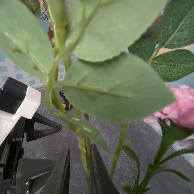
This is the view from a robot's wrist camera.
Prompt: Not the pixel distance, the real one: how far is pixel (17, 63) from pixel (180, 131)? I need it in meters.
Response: Approximately 0.127 meters.

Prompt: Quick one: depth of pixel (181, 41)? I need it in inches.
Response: Approximately 3.9 inches.

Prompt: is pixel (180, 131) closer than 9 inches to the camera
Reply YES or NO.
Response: YES.

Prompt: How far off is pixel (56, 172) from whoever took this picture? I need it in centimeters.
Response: Approximately 6.7 centimeters.

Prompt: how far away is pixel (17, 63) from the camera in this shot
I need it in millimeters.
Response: Approximately 61 millimeters.

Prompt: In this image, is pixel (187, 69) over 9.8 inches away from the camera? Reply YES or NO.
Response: NO.

